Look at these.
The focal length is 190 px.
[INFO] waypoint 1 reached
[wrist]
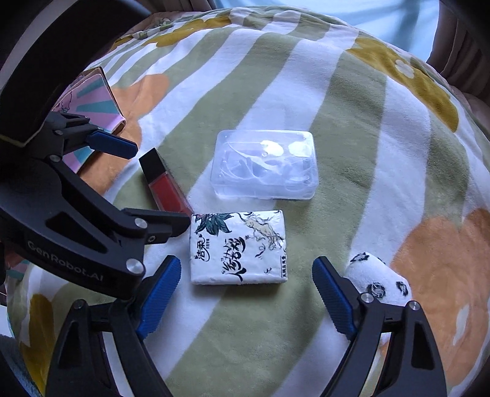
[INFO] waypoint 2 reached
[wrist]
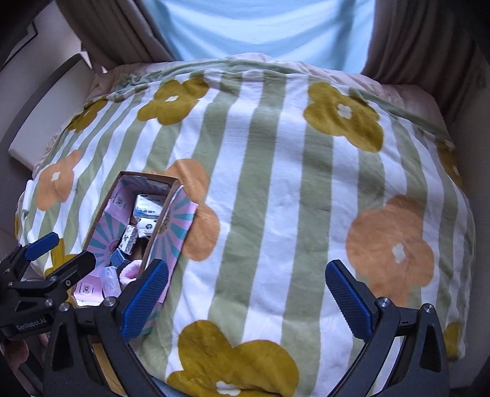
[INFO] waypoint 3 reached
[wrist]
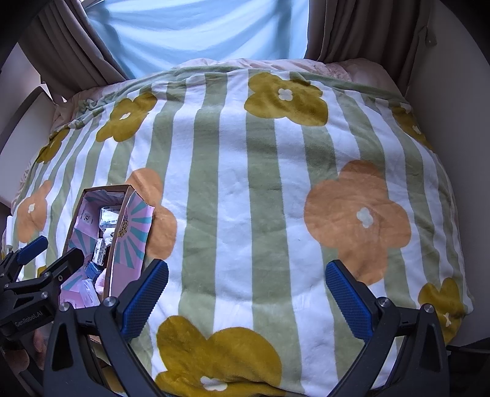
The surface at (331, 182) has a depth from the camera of 38.6cm.
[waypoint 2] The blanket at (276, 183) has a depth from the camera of 40.4cm.
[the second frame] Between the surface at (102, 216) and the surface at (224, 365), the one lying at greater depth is the surface at (102, 216).
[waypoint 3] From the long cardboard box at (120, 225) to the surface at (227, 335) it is 26.8cm.
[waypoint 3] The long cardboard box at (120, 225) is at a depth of 28.4cm.
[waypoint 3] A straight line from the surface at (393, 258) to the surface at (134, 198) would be 55.7cm long.
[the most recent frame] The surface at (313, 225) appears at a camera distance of 36.3cm.
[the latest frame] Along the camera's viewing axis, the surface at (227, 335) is 26.0cm out.
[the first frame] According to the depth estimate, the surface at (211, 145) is 16.7cm from the camera.
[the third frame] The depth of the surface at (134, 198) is 32.8cm.
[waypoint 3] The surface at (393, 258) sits 30.2cm from the camera.
